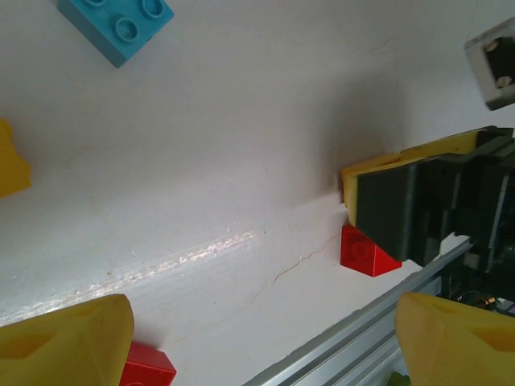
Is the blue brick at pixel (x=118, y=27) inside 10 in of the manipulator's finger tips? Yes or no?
yes
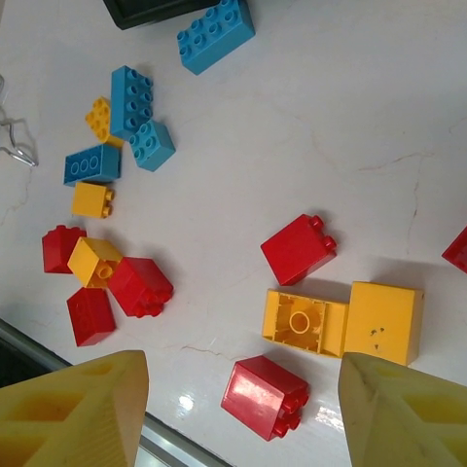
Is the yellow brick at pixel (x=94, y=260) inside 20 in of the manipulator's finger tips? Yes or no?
yes
